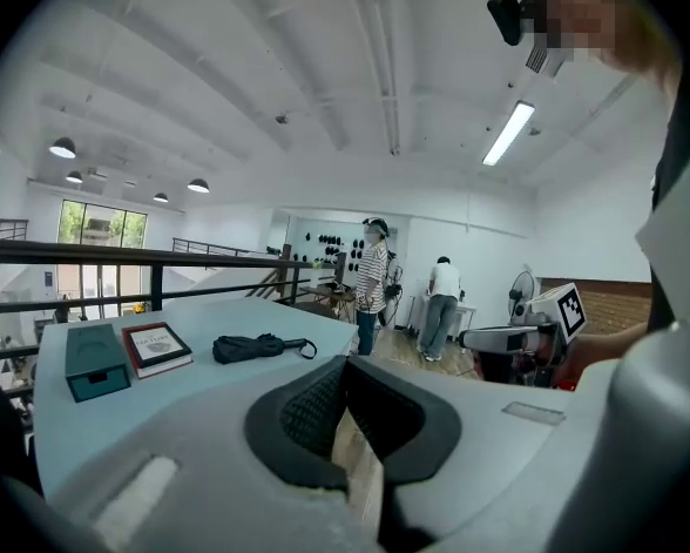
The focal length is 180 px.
What is the depth value of point (248, 132)?
about 304 centimetres
Need depth of point (424, 123) from the camera.
about 222 centimetres
Work out how far the table at (235, 321) is from the camera's viewpoint. Write "n/a" for anything that's not in the picture.
about 79 centimetres
